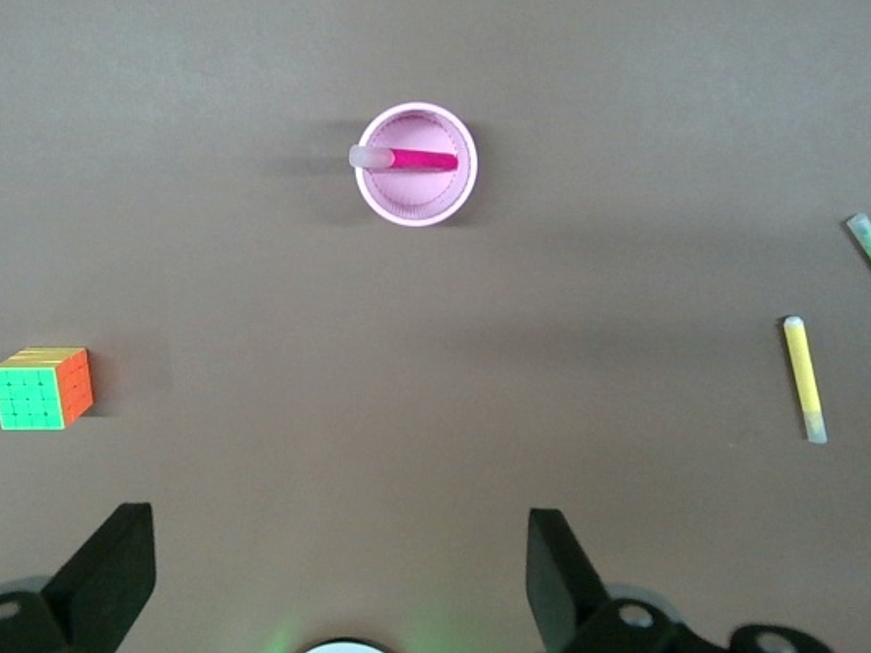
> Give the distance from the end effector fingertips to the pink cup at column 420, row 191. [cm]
roughly 43.5 centimetres
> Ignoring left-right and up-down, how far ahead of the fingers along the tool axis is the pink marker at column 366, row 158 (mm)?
roughly 307 millimetres
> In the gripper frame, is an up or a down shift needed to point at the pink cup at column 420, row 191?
up
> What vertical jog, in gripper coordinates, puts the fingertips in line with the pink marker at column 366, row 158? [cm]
up by 14.2 centimetres
